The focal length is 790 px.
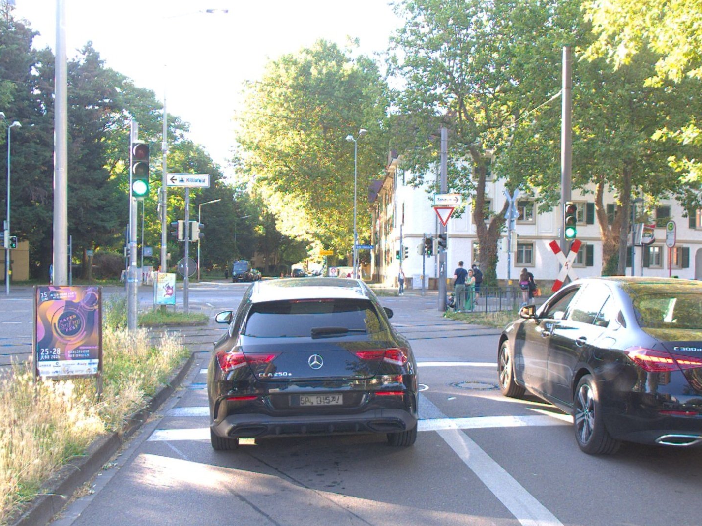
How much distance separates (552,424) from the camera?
7.86 metres

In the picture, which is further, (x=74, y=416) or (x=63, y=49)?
(x=63, y=49)

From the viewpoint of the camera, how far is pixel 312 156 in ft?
203

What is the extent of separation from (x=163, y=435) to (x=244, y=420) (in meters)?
1.92

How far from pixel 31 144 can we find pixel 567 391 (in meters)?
52.8

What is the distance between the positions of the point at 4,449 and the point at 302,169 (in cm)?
5948

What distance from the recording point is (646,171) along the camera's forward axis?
3929cm

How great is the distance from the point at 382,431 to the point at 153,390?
13.1ft

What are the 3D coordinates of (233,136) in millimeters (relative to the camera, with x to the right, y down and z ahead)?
(-10428, -10742, 70353)

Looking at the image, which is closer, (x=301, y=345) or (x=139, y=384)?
(x=301, y=345)

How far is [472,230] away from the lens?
58398mm

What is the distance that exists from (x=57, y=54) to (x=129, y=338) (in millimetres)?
5368

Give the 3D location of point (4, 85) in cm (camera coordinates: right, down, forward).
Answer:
(-1900, -926, 4288)

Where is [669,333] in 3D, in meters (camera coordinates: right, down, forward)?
(2.38, 0.50, 6.03)

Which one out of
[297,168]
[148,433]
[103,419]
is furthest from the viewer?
[297,168]

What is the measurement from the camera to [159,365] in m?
10.4

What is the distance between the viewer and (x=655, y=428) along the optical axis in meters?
5.78

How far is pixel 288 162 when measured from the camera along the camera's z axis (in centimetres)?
6222

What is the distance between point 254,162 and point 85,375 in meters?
59.1

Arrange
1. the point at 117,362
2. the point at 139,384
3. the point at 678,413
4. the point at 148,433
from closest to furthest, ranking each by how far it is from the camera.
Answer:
the point at 678,413
the point at 148,433
the point at 139,384
the point at 117,362

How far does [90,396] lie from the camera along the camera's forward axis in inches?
305

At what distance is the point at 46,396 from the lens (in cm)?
699

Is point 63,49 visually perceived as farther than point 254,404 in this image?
Yes
